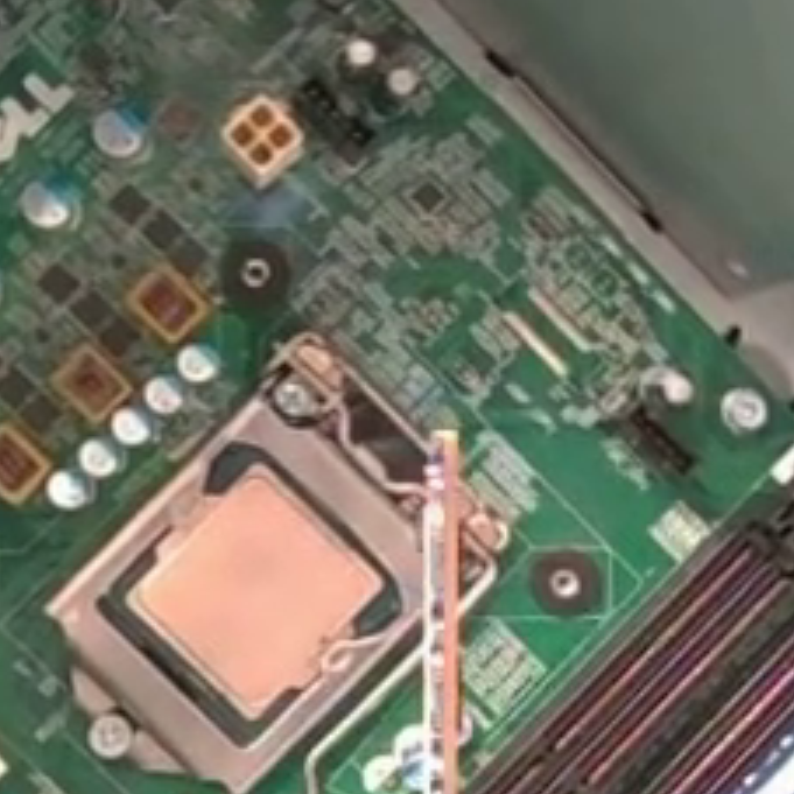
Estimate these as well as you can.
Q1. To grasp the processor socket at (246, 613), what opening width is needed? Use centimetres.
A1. 6.9

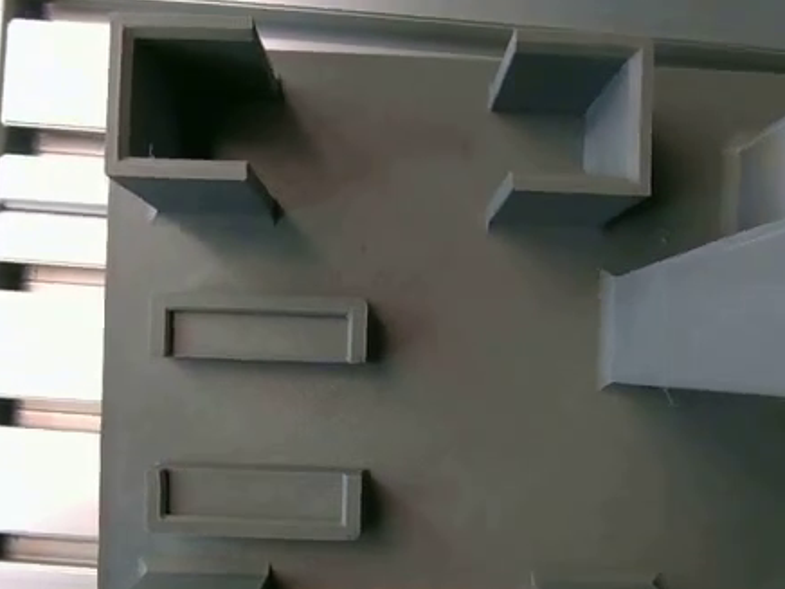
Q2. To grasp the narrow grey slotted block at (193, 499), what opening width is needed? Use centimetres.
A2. 1.9

